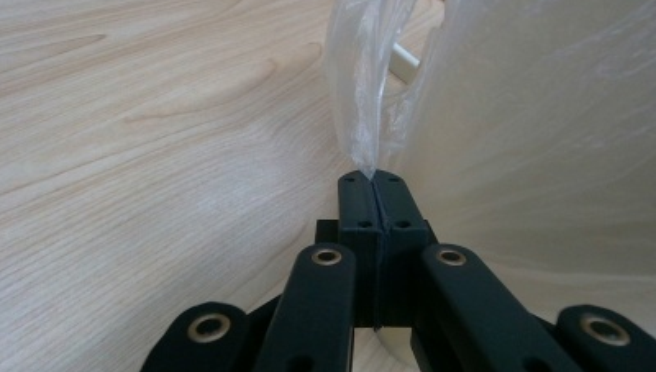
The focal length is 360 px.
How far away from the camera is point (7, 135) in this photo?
15.3 centimetres

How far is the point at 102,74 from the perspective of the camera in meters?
0.185

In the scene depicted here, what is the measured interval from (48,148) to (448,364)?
0.579ft

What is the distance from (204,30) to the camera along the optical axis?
0.739ft

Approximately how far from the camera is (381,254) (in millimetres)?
81

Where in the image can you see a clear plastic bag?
[364, 72]

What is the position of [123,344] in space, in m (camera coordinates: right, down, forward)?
(-0.072, 0.056, 0.126)

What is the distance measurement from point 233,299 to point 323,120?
116 mm

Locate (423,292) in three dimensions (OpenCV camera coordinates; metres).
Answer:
(0.020, 0.022, 0.073)

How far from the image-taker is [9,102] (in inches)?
6.35

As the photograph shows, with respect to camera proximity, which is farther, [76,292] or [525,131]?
[525,131]

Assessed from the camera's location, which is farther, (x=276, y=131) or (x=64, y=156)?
(x=276, y=131)

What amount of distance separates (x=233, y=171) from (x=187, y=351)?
0.431ft

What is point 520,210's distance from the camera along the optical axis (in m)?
0.161

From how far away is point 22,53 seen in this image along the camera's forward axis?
177 millimetres

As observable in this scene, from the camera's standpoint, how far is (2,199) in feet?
0.458

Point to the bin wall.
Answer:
(561, 140)

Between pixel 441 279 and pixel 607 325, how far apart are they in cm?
2.6
